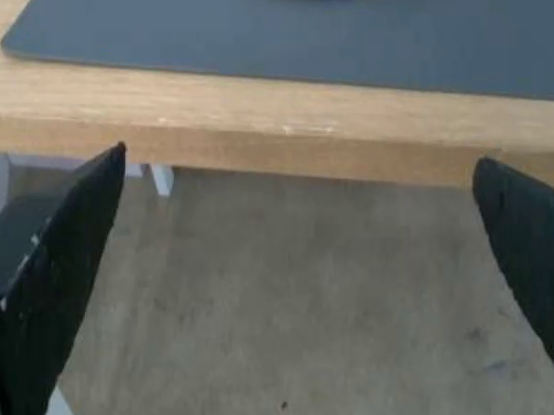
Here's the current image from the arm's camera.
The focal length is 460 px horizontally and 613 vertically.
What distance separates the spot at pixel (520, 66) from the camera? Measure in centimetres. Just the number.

21.9

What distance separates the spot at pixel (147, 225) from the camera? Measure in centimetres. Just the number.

114.9

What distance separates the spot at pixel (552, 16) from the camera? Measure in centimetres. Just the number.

23.8

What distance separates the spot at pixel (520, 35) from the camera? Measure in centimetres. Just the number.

23.0

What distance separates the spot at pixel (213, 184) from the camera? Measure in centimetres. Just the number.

121.2

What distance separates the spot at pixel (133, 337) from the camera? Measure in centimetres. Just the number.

99.6

